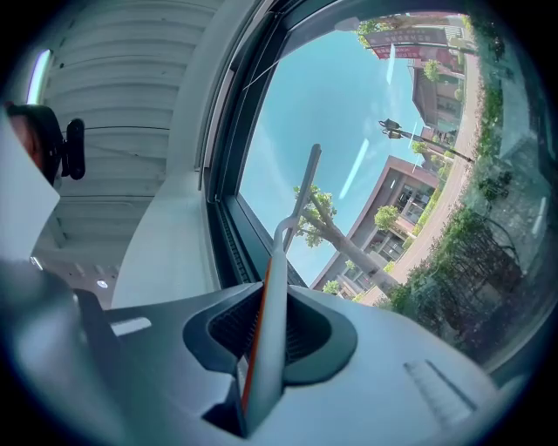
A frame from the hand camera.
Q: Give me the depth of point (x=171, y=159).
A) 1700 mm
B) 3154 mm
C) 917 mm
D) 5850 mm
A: C
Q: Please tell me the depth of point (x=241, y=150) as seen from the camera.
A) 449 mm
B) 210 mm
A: A
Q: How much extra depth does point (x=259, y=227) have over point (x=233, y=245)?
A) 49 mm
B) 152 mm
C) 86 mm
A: C
